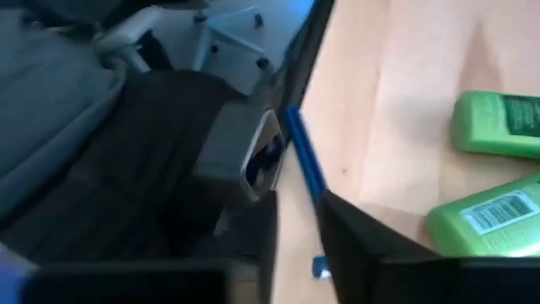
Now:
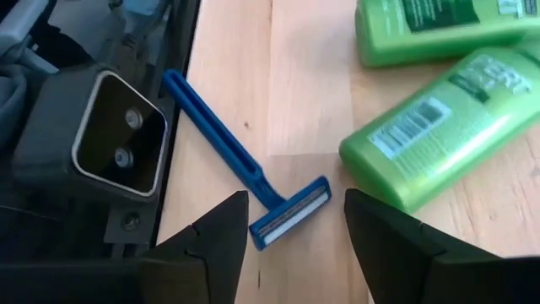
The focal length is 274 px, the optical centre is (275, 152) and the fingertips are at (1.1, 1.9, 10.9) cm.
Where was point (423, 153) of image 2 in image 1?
[510, 237]
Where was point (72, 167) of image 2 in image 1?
[242, 175]
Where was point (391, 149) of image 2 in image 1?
[481, 227]
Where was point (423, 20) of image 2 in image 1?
[522, 126]
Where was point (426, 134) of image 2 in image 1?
[514, 223]
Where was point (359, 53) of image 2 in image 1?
[452, 136]
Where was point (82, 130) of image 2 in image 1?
[251, 151]
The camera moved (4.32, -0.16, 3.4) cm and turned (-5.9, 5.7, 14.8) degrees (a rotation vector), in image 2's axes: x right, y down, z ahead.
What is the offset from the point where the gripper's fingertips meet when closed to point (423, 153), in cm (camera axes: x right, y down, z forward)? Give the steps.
Match in image 1: (510, 237)
Lens distortion: small
Corrected for the turn = (510, 237) rotated by (5.9, -5.7, -14.8) degrees = (472, 149)
Parallax in x = 472 - 423 = 49 px
Pixels from centre = 472 - 275 = 197 px
Depth = (focal length * move right - pixels from centre * move ahead) / parallax = (274 * 4.32 - 197 * 3.4) / 49 = (1183.68 - 669.8) / 49 = 513.88 / 49 = 10.5 cm
Right of the camera = (x - centre x) * depth / focal length = (423 - 275) * 10.5 / 274 = 5.7 cm
Down from the camera = (y - centre y) * depth / focal length = (153 - 152) * 10.5 / 274 = 0.0 cm
Offset = (right, down, depth) - fingertips = (5.7, 0.0, 10.5) - (1.1, 1.9, 10.9) = (4.6, -1.9, -0.4) cm
Is that point where the fingertips would close? no
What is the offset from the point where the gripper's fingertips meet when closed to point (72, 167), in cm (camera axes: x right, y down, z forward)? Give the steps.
Match in image 1: (242, 175)
Lens distortion: small
Corrected for the turn = (242, 175) rotated by (5.9, -5.7, -14.8) degrees = (218, 158)
Parallax in x = 218 - 72 = 146 px
Pixels from centre = 218 - 275 = -57 px
Depth = (focal length * move right - pixels from centre * move ahead) / parallax = (274 * 4.32 - (-57) * 3.4) / 146 = (1183.68 - (-193.8)) / 146 = 1377.48 / 146 = 9.4 cm
Right of the camera = (x - centre x) * depth / focal length = (72 - 275) * 9.4 / 274 = -7.0 cm
Down from the camera = (y - centre y) * depth / focal length = (167 - 152) * 9.4 / 274 = 0.5 cm
Offset = (right, down, depth) - fingertips = (-7.0, 0.5, 9.4) - (1.1, 1.9, 10.9) = (-8.1, -1.4, -1.5) cm
Is that point where the fingertips would close? no
